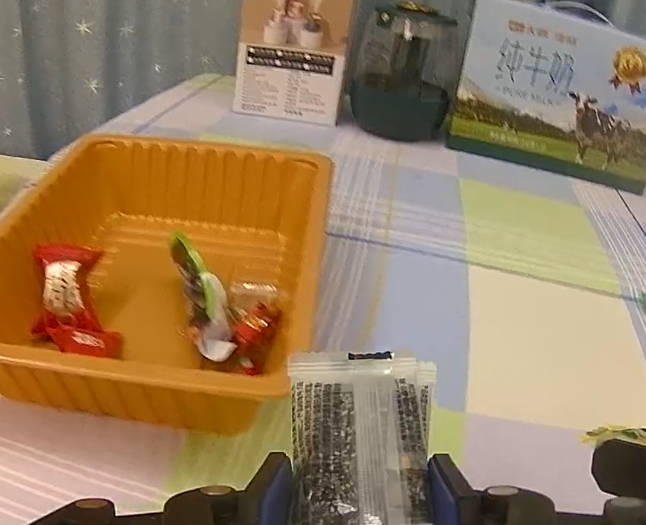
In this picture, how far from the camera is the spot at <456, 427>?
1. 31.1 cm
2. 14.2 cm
1
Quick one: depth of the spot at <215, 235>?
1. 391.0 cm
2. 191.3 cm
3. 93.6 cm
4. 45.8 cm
4
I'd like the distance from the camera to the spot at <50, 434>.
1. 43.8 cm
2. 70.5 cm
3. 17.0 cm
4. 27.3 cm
4
